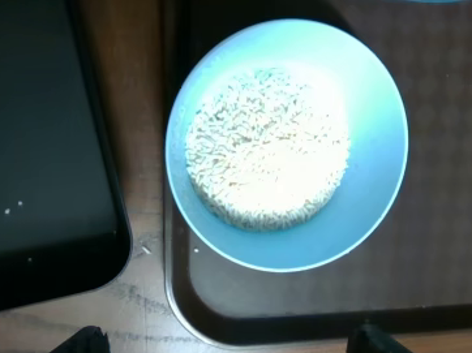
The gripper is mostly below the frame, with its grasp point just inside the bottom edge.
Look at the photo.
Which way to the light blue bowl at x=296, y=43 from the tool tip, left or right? right
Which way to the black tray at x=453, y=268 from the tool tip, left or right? right
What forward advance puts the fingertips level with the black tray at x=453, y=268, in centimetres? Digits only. 16.7
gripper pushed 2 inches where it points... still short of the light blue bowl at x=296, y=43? yes
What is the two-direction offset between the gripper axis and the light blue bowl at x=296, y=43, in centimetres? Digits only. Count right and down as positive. [3.6, -4.9]
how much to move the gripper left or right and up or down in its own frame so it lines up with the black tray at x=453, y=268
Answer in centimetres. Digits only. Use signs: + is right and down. [15.5, 9.8]
